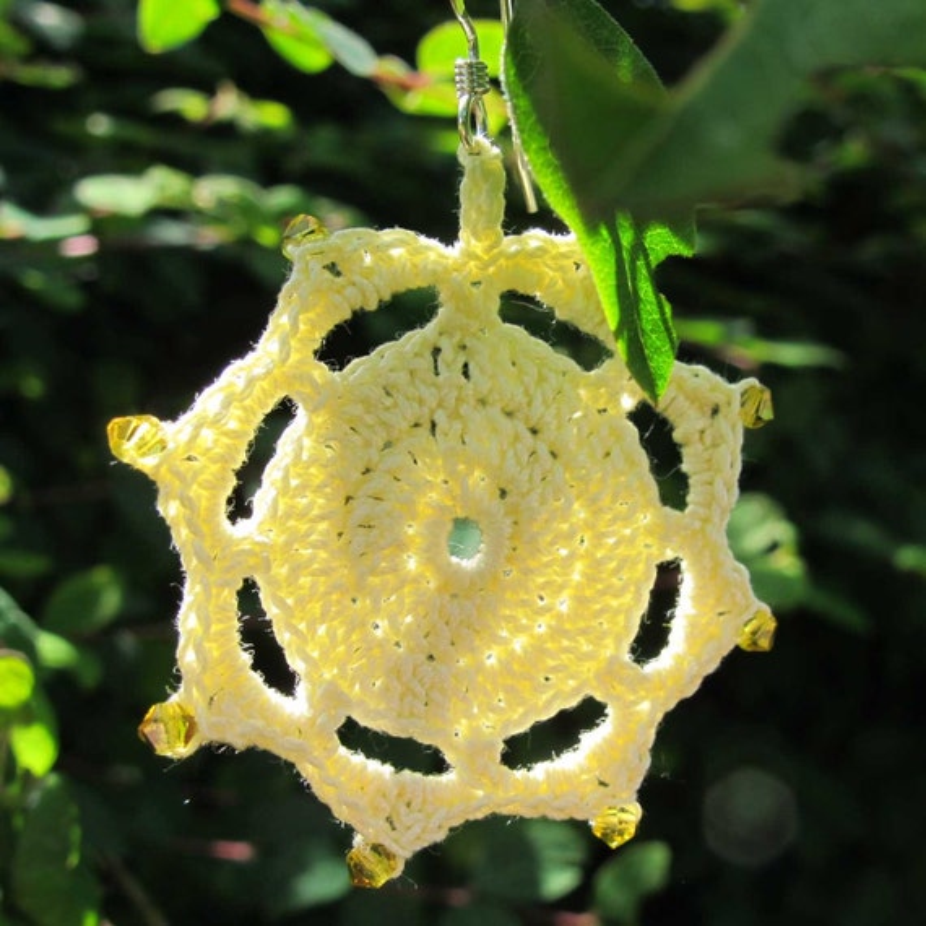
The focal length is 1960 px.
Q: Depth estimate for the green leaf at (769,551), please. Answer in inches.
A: 8.9 in
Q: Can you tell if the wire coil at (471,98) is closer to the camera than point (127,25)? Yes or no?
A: yes
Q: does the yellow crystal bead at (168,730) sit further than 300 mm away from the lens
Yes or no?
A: no
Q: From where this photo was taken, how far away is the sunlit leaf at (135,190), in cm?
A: 20.6 cm
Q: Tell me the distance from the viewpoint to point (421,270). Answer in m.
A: 0.142 m
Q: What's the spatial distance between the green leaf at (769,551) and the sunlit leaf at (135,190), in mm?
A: 82 mm
